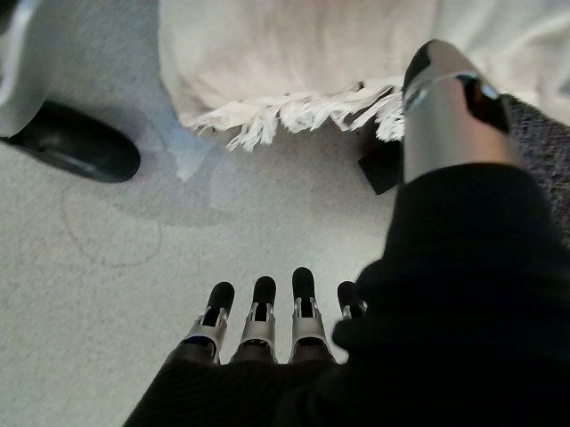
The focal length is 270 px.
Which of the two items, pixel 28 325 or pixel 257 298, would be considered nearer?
pixel 257 298

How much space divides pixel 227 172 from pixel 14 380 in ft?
1.277

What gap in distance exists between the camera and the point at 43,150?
30.9 centimetres

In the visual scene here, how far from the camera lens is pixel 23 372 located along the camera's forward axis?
34.7 cm

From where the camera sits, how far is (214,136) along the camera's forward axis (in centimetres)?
38.8

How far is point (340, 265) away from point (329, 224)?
0.277ft

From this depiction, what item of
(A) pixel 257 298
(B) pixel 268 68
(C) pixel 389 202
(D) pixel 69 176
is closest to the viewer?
(A) pixel 257 298

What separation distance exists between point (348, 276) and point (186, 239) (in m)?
0.296

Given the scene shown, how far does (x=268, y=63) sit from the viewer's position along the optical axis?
0.212 meters

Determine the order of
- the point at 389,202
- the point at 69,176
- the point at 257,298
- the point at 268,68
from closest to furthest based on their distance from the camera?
1. the point at 257,298
2. the point at 268,68
3. the point at 69,176
4. the point at 389,202

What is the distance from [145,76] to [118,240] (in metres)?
0.220

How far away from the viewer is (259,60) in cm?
21.3

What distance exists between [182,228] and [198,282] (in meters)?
0.089

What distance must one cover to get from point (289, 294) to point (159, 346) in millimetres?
220

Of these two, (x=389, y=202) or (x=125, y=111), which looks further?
(x=389, y=202)

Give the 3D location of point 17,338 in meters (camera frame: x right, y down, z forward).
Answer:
(-0.335, 0.156, 0.341)

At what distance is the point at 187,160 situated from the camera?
38.9cm

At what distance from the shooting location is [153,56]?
1.154 ft

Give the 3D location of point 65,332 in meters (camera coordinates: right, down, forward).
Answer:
(-0.288, 0.155, 0.361)

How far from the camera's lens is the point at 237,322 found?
1.508 feet

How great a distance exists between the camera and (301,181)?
0.443 m

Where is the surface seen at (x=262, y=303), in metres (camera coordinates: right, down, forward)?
(-0.010, 0.044, 0.137)
